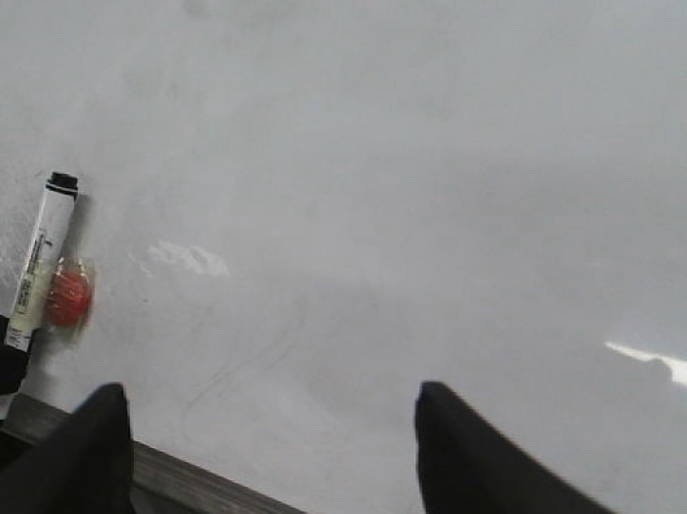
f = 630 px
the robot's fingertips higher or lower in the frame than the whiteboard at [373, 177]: Lower.
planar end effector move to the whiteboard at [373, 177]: Right: 4.4cm, up: 0.5cm.
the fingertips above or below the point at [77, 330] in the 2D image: Below.
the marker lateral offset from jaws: Left: 10.7cm.
